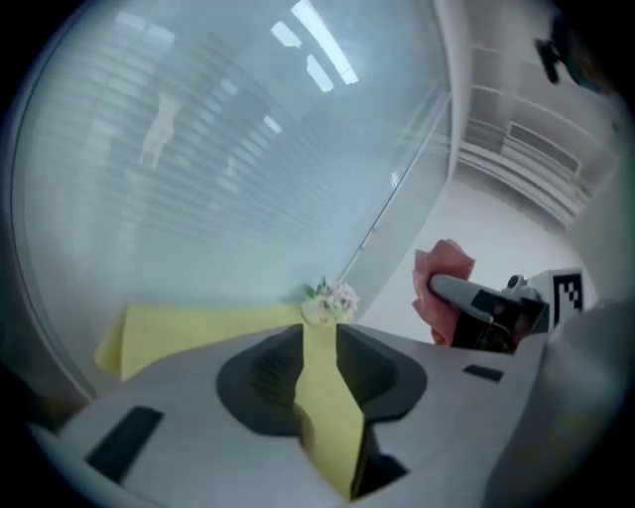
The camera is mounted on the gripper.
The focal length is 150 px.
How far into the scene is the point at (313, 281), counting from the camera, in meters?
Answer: 0.595 meters.
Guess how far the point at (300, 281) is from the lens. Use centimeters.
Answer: 54.6 centimeters.
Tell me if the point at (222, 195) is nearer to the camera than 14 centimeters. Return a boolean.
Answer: False
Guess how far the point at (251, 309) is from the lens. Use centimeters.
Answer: 42.9 centimeters.
